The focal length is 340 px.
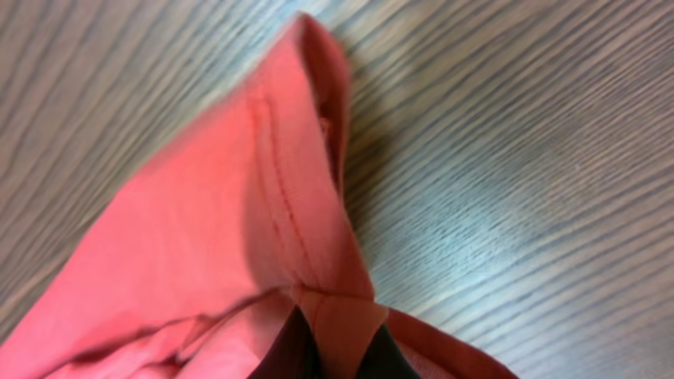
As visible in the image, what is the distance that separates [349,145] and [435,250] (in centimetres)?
7.4

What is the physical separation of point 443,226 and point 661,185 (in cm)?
10.3

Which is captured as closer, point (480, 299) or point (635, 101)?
point (635, 101)

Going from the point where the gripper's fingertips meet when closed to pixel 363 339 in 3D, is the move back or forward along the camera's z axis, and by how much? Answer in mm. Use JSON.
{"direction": "back", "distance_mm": 28}

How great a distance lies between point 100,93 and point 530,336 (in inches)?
10.68

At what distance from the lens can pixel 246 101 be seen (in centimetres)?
16.0

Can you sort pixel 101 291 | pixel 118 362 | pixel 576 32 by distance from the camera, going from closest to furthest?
1. pixel 576 32
2. pixel 101 291
3. pixel 118 362

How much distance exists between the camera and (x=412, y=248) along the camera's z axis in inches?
7.34

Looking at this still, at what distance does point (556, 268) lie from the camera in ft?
0.600

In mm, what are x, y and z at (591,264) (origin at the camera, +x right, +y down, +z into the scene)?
(137, 41, 180)

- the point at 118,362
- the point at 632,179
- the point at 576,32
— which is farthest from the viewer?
the point at 118,362

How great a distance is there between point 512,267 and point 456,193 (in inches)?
2.20

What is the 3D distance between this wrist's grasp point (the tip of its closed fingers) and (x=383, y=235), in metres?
0.094

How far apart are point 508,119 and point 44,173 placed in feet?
0.799

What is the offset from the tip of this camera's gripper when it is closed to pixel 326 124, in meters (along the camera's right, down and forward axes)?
(-0.003, -0.065, 0.069)

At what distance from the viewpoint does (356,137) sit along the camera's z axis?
166mm

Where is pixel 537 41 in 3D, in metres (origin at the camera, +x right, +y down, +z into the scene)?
(0.087, -0.062, 0.144)

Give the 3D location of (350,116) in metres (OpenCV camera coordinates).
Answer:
(0.008, -0.034, 0.162)

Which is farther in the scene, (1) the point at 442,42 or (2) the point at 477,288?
(2) the point at 477,288

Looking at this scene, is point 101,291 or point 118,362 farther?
point 118,362

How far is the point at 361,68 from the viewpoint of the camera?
0.154 meters

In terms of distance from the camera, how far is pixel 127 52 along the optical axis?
159mm

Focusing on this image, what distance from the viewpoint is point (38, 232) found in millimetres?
203

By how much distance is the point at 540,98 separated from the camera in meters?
0.152

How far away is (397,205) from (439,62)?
0.234 ft

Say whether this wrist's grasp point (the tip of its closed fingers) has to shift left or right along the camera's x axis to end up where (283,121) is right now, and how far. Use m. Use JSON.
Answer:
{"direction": "left", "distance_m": 0.023}

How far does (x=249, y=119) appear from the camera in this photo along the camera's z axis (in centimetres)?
16.1
